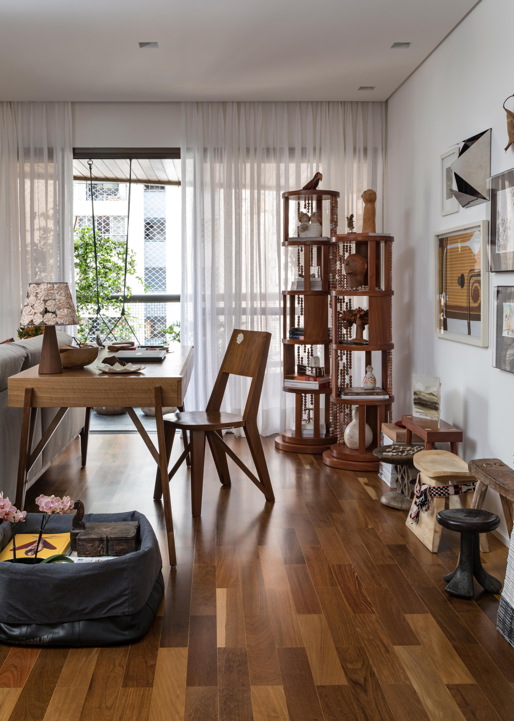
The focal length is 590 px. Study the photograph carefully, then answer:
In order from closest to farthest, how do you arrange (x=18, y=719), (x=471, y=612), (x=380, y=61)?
(x=18, y=719), (x=471, y=612), (x=380, y=61)

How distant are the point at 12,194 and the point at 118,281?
2720 mm

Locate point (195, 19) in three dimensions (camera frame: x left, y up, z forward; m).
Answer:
(0.35, 1.92, 3.31)

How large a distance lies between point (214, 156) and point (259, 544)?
10.8ft

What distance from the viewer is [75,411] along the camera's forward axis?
4113 millimetres

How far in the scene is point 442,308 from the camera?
12.0 ft

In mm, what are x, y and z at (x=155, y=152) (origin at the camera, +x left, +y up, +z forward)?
(839, 1721, 4871)

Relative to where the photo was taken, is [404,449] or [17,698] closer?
[17,698]

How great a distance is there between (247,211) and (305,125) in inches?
33.3

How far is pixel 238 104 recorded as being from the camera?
4.79 m

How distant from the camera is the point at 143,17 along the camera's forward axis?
3.29 m

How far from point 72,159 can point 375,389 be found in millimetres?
3038

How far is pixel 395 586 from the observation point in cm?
231

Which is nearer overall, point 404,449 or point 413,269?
point 404,449

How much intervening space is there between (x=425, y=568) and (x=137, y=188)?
712cm

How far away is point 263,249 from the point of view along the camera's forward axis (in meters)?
4.88

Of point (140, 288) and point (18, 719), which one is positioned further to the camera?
point (140, 288)

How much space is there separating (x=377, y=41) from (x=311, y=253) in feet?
4.83

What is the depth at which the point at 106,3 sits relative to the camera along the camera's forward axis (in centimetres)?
312

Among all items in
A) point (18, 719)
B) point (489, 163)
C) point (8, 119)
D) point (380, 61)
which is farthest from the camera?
point (8, 119)

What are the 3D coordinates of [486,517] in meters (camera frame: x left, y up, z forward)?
(-0.86, -0.59, 2.20)

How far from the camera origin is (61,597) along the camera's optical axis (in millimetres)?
1919

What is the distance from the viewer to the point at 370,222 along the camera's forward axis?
4.13 meters
